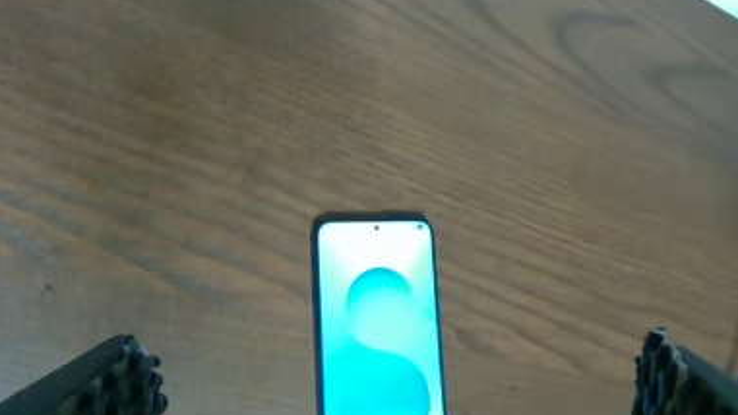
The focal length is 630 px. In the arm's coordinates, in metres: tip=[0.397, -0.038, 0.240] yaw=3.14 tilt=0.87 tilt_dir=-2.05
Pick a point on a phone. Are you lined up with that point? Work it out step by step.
Phone: pixel (372, 249)
Spot straight below the gripper: (153, 352)
Error right in the image ~ 0.110 m
Error up in the image ~ 0.056 m
Image right, in the arm's axes = (cos(yaw), sin(yaw)) = (cos(3.14), sin(3.14)) = (-1.000, 0.002)
Image up, in the arm's axes = (-sin(yaw), cos(yaw)) = (-0.002, -1.000)
Move = error right * image right + error up * image up = 0.110 * (-1.000, 0.002) + 0.056 * (-0.002, -1.000) = (-0.110, -0.056) m
Goal = tip + move = (0.397, -0.038) + (-0.110, -0.056) = (0.287, -0.094) m
Length of the move = sqrt((-0.110)**2 + (-0.056)**2) = 0.123 m
Lined up (within 0.02 m)? 0.123 >= 0.02, so no
